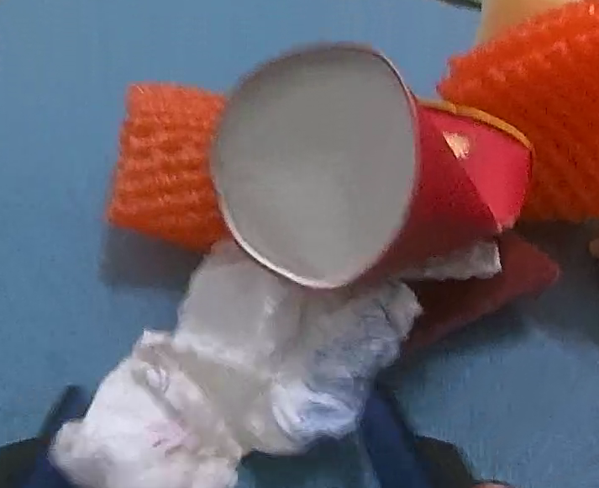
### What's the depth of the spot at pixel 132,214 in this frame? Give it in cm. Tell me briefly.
Roughly 15.2 cm from the viewpoint.

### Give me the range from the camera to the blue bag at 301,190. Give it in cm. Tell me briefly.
I can't see the blue bag here.

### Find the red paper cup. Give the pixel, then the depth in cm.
334,164, 10.1 cm

